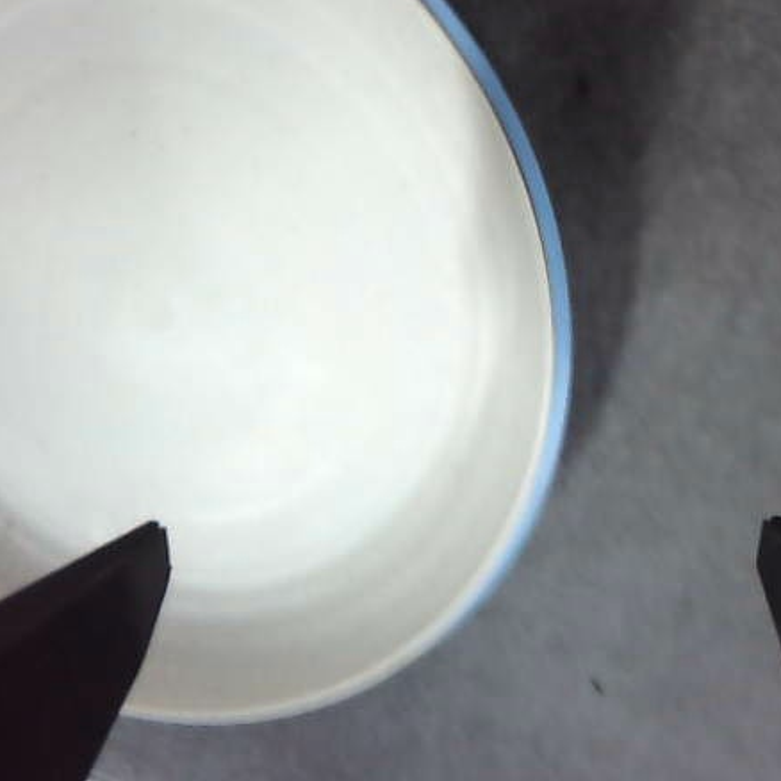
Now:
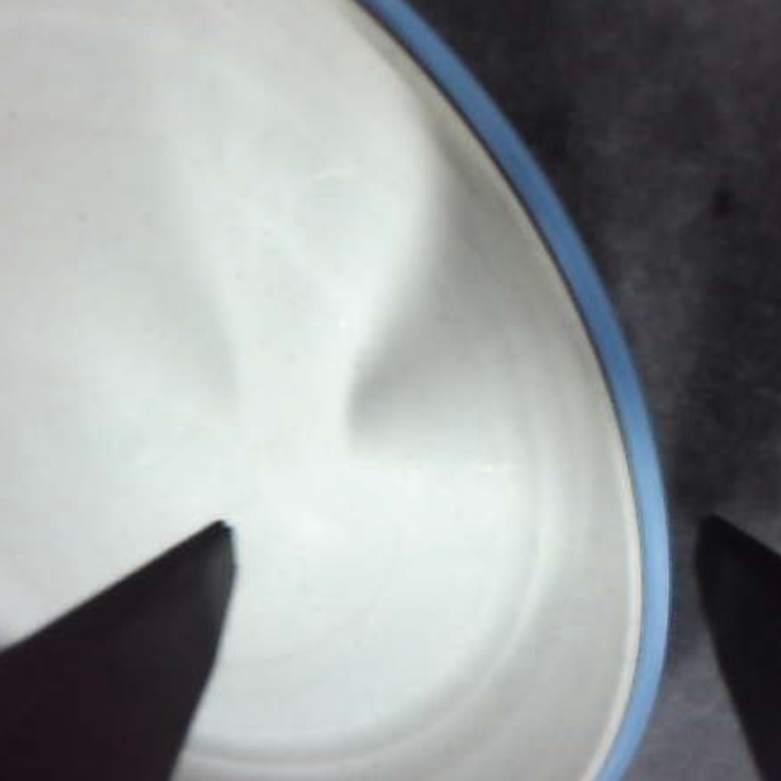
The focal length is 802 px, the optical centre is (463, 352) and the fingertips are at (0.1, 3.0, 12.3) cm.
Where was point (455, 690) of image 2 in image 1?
[423, 490]
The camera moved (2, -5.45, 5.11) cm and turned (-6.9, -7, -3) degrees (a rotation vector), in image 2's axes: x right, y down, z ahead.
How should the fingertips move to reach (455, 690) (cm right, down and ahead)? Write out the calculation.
Same point in image 1: (423, 490)
Lens distortion: small
With the camera's turn undone = (423, 490) rotated by (6.9, 7, 3) degrees = (516, 392)
Disparity in y = 392 - 690 = -298 px
Pixels from centre = 392 - 352 = 40 px
Depth = (focal length * move down - pixels from centre * move ahead) / disparity = (802 * (-5.45) - 40 * 5.11) / (-298) = (-4370.9 - 204.4) / (-298) = -4575.3 / (-298) = 15.4 cm
Right of the camera = (x - centre x) * depth / focal length = (455 - 463) * 15.4 / 802 = -0.2 cm
Down from the camera = (y - centre y) * depth / focal length = (690 - 352) * 15.4 / 802 = 6.5 cm
Offset = (right, down, depth) - fingertips = (-0.2, 6.5, 15.4) - (0.1, 3.0, 12.3) = (-0.3, 3.5, 3.1) cm
Between the fingers? no
